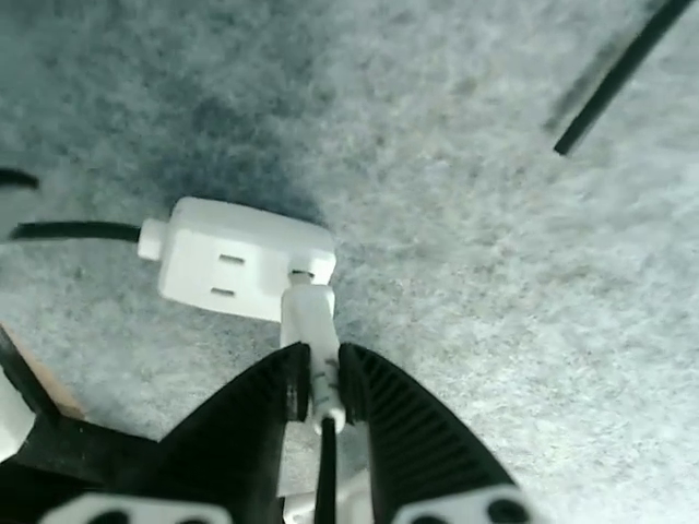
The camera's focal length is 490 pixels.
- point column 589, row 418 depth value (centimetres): 22.1
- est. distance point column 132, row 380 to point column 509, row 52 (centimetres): 18.2
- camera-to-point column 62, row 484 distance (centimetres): 23.7
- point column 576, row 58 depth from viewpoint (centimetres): 12.7
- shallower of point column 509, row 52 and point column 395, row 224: point column 509, row 52
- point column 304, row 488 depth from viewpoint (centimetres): 25.0
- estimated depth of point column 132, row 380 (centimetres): 20.1
